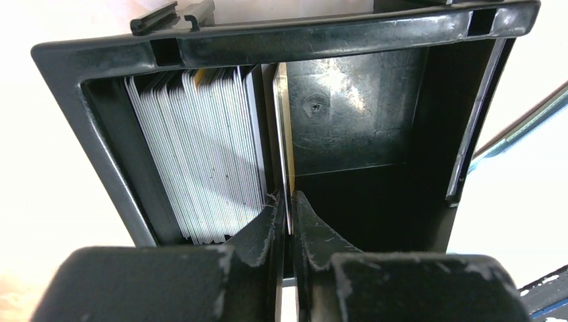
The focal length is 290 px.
[INFO] more distant: pixel (x=142, y=190) or pixel (x=239, y=227): Pixel (x=239, y=227).
[INFO] pixel (x=181, y=274) to pixel (x=255, y=221) dist: 0.072 meters.
[INFO] closer one (pixel (x=380, y=164), pixel (x=258, y=175)): Pixel (x=258, y=175).
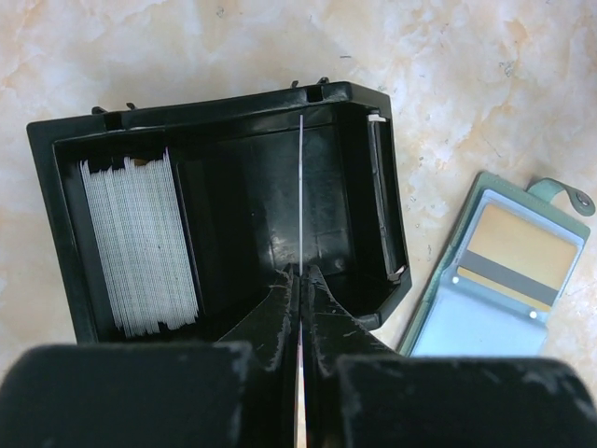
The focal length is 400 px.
[INFO] more distant: pixel (x=259, y=148) or pixel (x=590, y=271): Pixel (x=590, y=271).
[INFO] pixel (x=468, y=154) to pixel (x=210, y=289) dist: 0.198 meters.
[INFO] closer one (pixel (x=392, y=317), pixel (x=210, y=289)): Pixel (x=210, y=289).
